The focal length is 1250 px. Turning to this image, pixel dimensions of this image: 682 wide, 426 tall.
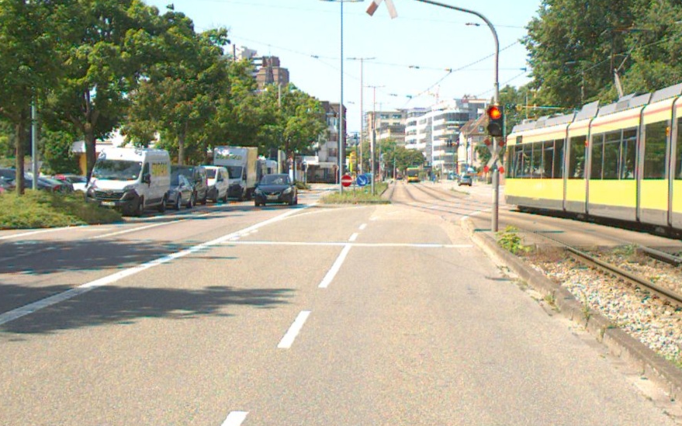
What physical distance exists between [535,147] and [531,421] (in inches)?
1476

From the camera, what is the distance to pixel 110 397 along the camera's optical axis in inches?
344

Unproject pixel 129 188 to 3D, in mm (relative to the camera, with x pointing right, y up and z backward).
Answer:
(-7904, 897, -47712)

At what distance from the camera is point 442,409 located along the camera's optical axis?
832 centimetres

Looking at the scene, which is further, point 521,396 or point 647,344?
point 647,344

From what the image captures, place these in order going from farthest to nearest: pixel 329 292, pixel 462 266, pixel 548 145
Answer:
pixel 548 145, pixel 462 266, pixel 329 292

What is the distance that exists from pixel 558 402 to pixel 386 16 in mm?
22975

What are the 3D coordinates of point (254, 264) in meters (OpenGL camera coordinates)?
(-1.45, -0.83, -21.23)

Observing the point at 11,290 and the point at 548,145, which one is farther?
the point at 548,145

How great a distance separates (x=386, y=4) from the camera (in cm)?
3062

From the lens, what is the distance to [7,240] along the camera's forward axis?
101ft

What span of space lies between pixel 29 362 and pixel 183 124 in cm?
6341

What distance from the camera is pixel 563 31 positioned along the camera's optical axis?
74.8 m

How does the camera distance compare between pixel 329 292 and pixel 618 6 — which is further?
pixel 618 6

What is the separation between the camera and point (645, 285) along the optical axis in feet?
56.0

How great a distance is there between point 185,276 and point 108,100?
34.1m

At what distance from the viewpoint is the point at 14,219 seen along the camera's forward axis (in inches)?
1507

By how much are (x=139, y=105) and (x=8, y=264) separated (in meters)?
41.4

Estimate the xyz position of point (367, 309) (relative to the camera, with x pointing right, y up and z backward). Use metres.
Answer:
(0.31, -1.07, -14.65)

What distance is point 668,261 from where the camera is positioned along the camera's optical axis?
2231cm

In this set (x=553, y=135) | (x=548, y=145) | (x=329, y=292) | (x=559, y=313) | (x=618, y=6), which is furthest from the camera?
(x=618, y=6)

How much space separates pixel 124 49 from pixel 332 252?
92.5 feet

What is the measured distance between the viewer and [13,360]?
10.4 metres
